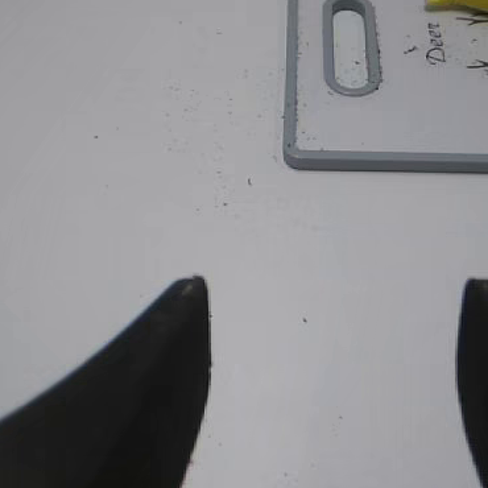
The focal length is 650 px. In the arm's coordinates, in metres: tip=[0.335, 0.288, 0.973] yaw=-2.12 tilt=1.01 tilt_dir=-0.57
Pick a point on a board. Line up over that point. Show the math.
Board: pixel (478, 141)
Where the gripper would land: below the picture
Gap right in the picture ≈ 0.106 m
Gap up in the picture ≈ 0.217 m
Picture right, in the arm's axes = (cos(yaw), sin(yaw)) = (cos(-2.12), sin(-2.12)) = (-0.522, -0.853)
Picture up, in the arm's axes = (-sin(yaw), cos(yaw)) = (0.853, -0.522)
Move = gap right · picture right + gap up · picture up = 0.106 · (-0.522, -0.853) + 0.217 · (0.853, -0.522) = (0.130, -0.204) m
Target = tip + move = (0.335, 0.288) + (0.130, -0.204) = (0.465, 0.084) m
Distance to move = √(0.130² + (-0.204)²) = 0.242 m
Lined up to begin with (within 0.02 m)? 0.242 ≥ 0.02, so no
